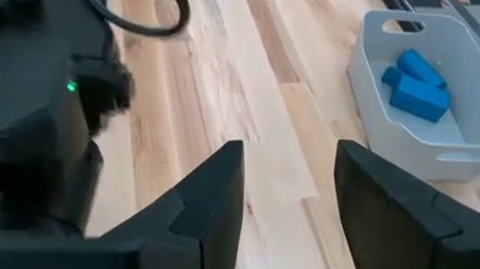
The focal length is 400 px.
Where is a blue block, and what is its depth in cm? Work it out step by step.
Pixel: (413, 64)
Edges: (402, 55), (439, 88)
Size in the image = √((439 - 402)² + (88 - 55)²) = 50 px
Actual size ≈ 6.1 cm
Distance = focal length · actual size / size in the image = 400 · 6.1 / 50 = 48.8 cm
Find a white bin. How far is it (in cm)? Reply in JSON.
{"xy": [443, 149], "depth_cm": 37.2}
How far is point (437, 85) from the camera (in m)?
0.492
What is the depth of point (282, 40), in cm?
54.6
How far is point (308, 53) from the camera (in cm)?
53.6
